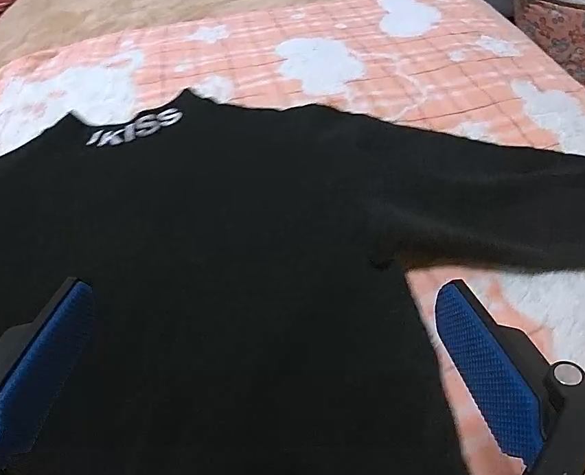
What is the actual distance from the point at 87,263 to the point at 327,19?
458mm

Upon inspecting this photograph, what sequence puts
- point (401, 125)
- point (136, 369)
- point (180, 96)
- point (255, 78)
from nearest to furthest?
point (136, 369) < point (401, 125) < point (180, 96) < point (255, 78)

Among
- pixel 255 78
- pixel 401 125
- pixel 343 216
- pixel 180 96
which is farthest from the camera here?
pixel 255 78

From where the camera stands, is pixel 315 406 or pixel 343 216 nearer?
pixel 315 406

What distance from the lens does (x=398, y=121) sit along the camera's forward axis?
1.211 feet

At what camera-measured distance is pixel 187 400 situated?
8.64 inches

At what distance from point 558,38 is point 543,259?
123.3 cm

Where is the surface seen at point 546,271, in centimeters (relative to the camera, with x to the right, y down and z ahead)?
(17.3, 3.0, 25.1)

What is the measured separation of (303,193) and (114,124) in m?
0.219

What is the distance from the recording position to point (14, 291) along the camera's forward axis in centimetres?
25.7

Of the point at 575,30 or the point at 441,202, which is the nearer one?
the point at 441,202

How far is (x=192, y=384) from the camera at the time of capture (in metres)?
0.226

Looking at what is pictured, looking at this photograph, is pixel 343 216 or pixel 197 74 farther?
pixel 197 74

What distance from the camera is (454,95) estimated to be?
388mm

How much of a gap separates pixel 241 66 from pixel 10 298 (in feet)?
1.140

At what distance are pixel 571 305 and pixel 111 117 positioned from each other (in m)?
0.452

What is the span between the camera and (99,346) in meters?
0.244

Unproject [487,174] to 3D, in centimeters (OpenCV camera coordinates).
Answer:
(15.5, -4.5, 30.7)

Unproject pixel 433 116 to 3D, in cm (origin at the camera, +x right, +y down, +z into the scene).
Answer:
(13.5, -11.0, 37.2)

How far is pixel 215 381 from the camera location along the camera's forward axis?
0.225 meters

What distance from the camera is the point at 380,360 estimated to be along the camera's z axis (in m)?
0.220

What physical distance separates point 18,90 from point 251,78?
33.8cm

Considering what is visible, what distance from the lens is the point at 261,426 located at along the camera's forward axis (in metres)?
0.206
